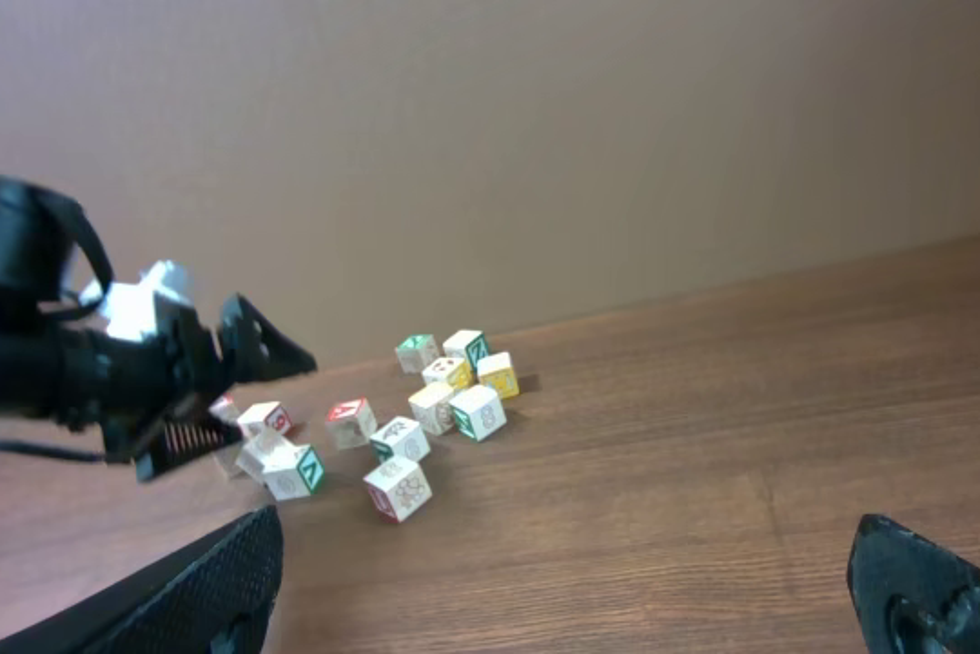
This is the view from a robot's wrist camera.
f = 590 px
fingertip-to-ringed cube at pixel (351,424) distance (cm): 44.3
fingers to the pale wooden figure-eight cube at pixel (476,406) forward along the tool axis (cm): 32.1
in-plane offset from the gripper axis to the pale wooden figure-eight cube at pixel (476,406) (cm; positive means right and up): -7.2, -17.7
